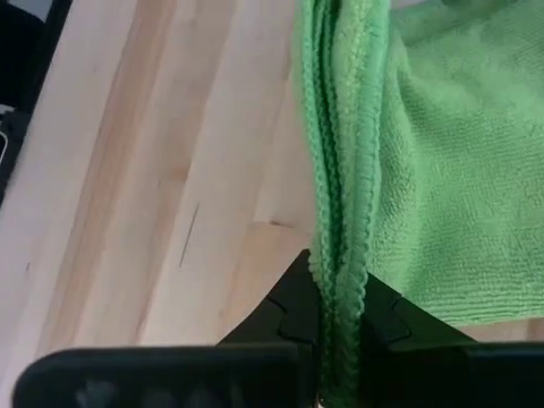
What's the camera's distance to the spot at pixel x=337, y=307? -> about 0.077 metres
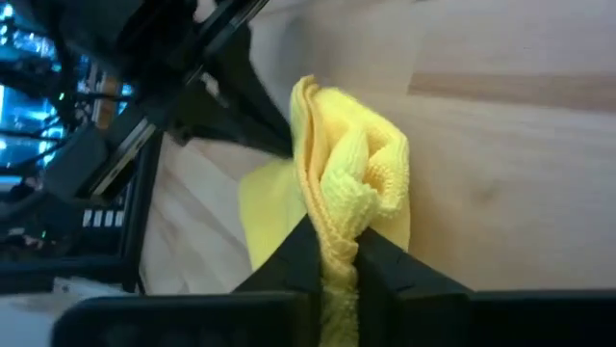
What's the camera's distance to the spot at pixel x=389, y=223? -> about 0.115 metres
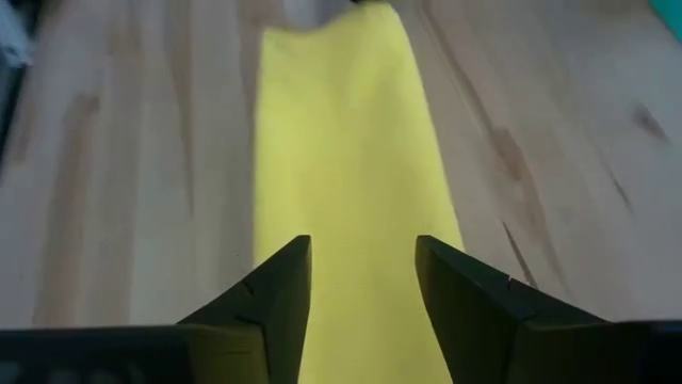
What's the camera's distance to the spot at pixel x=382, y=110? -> about 0.215 metres
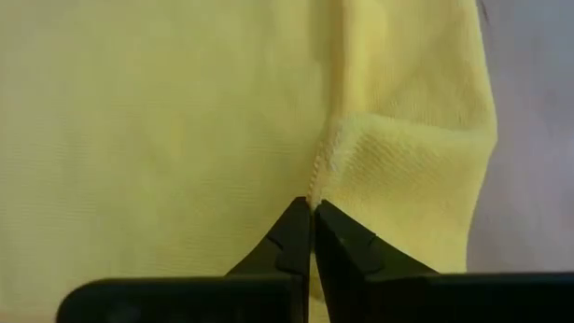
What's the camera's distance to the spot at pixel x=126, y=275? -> about 0.144 metres
